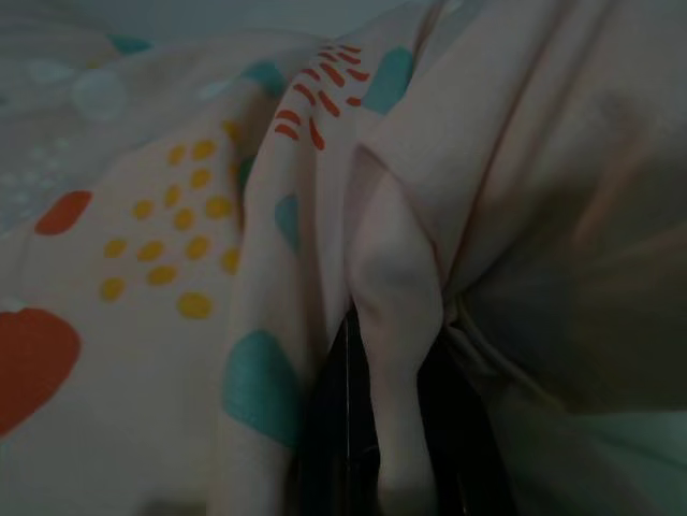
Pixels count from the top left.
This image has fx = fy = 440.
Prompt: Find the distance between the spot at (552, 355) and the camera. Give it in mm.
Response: I'd estimate 89 mm.

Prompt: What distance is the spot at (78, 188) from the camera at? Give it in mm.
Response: 136 mm from the camera.

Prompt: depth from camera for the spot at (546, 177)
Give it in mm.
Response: Somewhere near 75 mm.

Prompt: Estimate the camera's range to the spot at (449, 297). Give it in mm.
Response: Depth: 86 mm.

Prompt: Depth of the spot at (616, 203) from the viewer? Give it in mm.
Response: It's about 71 mm away.

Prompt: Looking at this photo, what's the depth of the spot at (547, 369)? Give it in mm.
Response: I'd say 90 mm.

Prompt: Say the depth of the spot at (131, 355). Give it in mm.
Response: About 91 mm from the camera.

